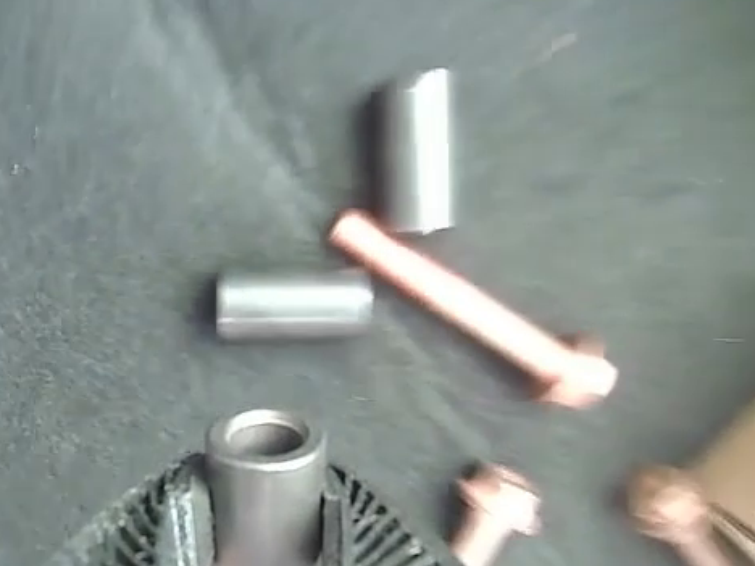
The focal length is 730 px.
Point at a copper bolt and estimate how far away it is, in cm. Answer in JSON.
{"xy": [571, 371], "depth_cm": 19.8}
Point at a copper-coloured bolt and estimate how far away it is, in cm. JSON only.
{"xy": [504, 503], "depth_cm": 20.6}
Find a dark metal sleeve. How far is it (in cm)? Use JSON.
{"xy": [273, 521], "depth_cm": 11.9}
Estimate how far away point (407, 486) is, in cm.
20.7
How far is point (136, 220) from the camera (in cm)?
18.6
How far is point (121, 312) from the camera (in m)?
0.192
